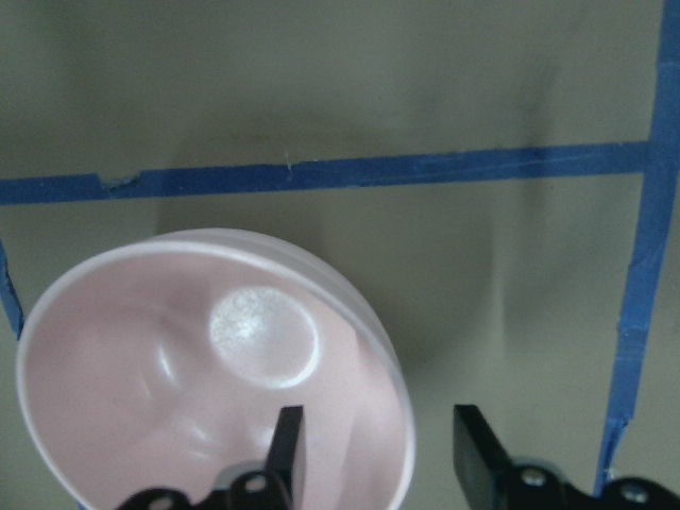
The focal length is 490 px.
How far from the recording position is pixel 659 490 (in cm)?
10.2

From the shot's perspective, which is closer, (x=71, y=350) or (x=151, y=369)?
(x=71, y=350)

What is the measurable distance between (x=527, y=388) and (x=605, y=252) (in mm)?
59

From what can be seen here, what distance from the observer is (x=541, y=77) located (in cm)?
14.6

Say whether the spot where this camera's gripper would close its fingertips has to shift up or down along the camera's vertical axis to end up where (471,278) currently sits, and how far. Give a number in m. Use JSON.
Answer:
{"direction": "up", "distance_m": 0.050}

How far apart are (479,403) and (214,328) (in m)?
0.109

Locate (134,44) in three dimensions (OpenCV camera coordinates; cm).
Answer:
(-6.6, -6.8, 15.8)

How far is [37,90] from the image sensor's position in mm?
168

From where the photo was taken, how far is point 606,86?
0.476ft

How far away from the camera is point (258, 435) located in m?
0.203

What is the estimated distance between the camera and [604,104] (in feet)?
0.482

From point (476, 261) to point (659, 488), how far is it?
85 millimetres

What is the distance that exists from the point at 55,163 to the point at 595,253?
0.191 metres

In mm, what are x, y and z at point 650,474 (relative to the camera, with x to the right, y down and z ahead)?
(124, 87, 196)

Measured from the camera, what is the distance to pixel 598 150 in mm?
152

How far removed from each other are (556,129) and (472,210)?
0.116 feet

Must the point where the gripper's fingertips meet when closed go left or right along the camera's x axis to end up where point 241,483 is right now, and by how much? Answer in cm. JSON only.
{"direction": "left", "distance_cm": 3.4}

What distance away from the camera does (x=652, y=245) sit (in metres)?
0.161

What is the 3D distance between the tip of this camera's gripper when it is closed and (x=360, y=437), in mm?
29

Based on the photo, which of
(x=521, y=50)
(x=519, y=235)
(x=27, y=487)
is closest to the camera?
(x=521, y=50)

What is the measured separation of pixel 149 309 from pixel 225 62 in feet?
0.308

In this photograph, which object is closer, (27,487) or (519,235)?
(519,235)

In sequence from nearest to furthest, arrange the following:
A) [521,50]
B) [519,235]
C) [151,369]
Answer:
[521,50], [519,235], [151,369]

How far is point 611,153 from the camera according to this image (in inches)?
5.98

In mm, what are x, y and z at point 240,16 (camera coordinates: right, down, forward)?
(-31, -74, 151)

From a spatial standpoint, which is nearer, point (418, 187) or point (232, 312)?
point (418, 187)

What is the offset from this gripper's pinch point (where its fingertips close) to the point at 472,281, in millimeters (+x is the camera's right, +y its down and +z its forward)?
(34, -49, 14)
